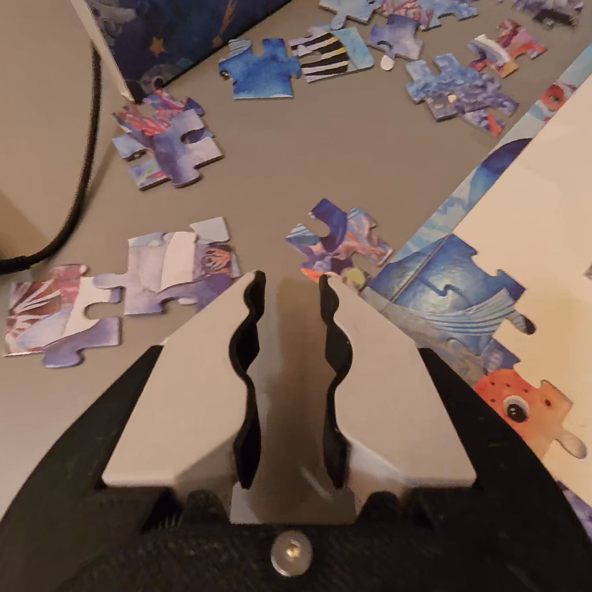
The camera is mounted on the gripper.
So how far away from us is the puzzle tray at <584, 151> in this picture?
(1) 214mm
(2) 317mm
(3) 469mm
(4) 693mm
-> 1
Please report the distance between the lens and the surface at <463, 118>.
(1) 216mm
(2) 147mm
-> 1
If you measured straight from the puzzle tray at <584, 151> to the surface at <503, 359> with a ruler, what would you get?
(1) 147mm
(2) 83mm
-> 1
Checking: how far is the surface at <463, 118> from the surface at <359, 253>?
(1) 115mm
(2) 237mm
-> 1
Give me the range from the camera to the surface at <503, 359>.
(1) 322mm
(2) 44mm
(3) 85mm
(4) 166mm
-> 4
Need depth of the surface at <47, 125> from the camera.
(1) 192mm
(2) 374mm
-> 1
